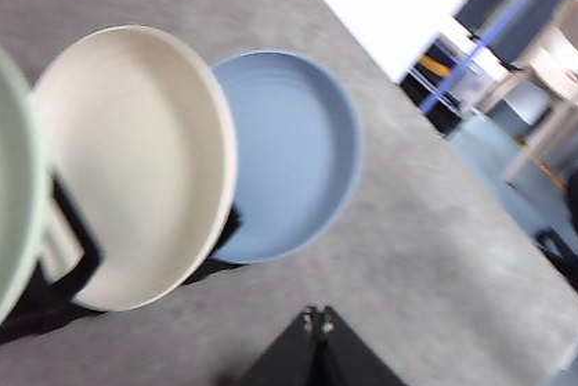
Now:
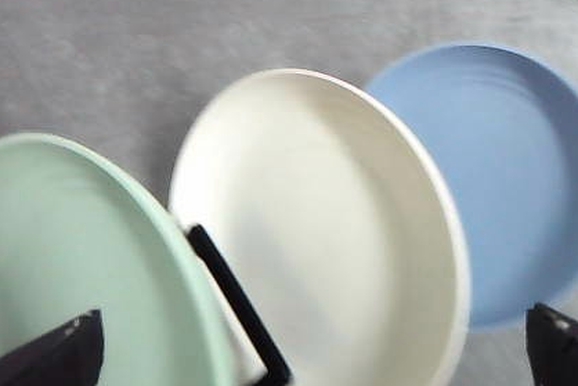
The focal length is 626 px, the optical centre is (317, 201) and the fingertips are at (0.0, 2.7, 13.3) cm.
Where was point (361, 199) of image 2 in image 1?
[170, 131]
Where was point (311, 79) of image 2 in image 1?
[140, 35]
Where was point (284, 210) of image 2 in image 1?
[113, 141]
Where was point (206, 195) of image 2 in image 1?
[52, 131]
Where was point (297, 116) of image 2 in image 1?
[127, 67]
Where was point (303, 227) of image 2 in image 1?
[127, 153]
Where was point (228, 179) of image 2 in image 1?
[71, 118]
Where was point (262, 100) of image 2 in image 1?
[101, 53]
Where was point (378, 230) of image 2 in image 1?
[180, 154]
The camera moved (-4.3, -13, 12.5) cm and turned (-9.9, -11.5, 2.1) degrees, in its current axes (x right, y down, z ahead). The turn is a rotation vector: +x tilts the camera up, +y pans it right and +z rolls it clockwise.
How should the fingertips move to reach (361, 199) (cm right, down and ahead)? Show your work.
In image 1: (170, 131)
Lens distortion: small
Corrected for the turn = (170, 131) rotated by (9.9, 11.5, -2.1) degrees = (291, 25)
Shift in y = 25 - 199 = -174 px
Pixels from centre = 25 - 201 = -176 px
Depth = (focal length * move down - pixels from centre * move ahead) / shift = (626 * (-13) - (-176) * 12.5) / (-174) = (-8138 - (-2200)) / (-174) = -5938 / (-174) = 34.1 cm
Right of the camera = (x - centre x) * depth / focal length = (361 - 317) * 34.1 / 626 = 2.4 cm
Down from the camera = (y - centre y) * depth / focal length = (199 - 201) * 34.1 / 626 = -0.1 cm
From the fingertips = (right, down, depth) - fingertips = (2.4, -0.1, 34.1) - (0.0, 2.7, 13.3) = (2.4, -2.8, 20.8) cm
Would closing now pinch that exact spot? no
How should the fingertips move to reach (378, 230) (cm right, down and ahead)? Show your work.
In image 1: (180, 154)
Lens distortion: small
Corrected for the turn = (180, 154) rotated by (9.9, 11.5, -2.1) degrees = (302, 48)
Shift in y = 48 - 230 = -182 px
Pixels from centre = 48 - 201 = -153 px
Depth = (focal length * move down - pixels from centre * move ahead) / shift = (626 * (-13) - (-153) * 12.5) / (-182) = (-8138 - (-1912.5)) / (-182) = -6225.5 / (-182) = 34.2 cm
Right of the camera = (x - centre x) * depth / focal length = (378 - 317) * 34.2 / 626 = 3.3 cm
Down from the camera = (y - centre y) * depth / focal length = (230 - 201) * 34.2 / 626 = 1.6 cm
From the fingertips = (right, down, depth) - fingertips = (3.3, 1.6, 34.2) - (0.0, 2.7, 13.3) = (3.3, -1.1, 20.9) cm
Would closing now pinch that exact spot? no
